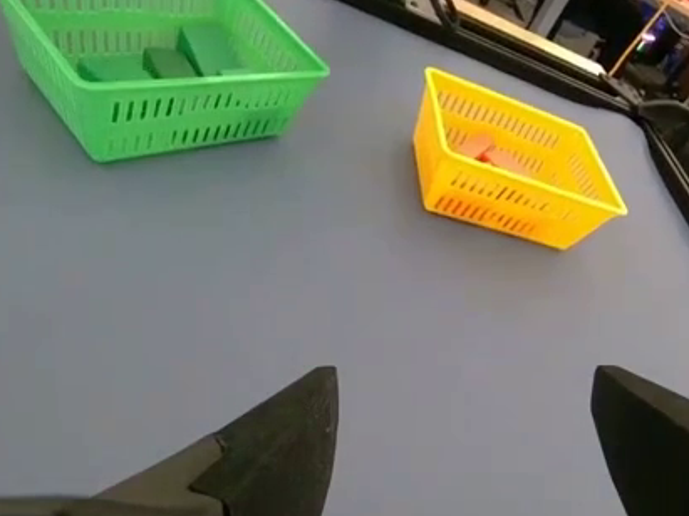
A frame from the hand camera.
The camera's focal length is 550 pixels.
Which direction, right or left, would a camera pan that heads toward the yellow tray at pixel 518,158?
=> Right
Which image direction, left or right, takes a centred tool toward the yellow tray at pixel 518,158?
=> Right
